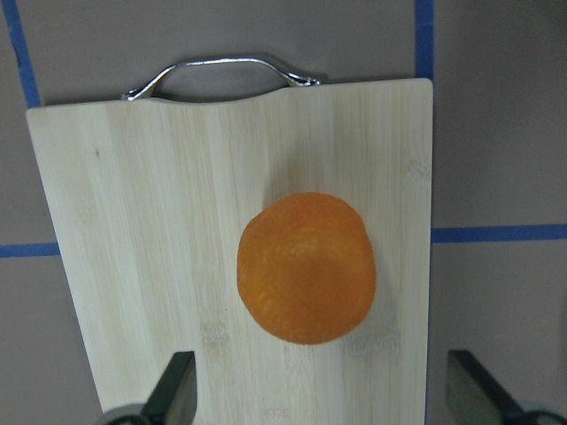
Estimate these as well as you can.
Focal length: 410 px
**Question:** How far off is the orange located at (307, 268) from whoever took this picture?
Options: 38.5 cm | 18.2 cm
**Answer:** 18.2 cm

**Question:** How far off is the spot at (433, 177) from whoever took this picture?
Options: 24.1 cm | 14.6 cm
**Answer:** 24.1 cm

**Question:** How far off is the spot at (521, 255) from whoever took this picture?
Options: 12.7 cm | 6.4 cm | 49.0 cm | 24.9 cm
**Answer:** 24.9 cm

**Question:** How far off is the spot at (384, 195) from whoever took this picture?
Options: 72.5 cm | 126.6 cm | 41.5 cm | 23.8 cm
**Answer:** 23.8 cm

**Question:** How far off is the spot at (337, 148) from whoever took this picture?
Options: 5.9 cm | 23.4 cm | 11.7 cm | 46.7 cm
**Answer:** 23.4 cm

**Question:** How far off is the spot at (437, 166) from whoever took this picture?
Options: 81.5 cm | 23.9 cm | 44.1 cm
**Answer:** 23.9 cm

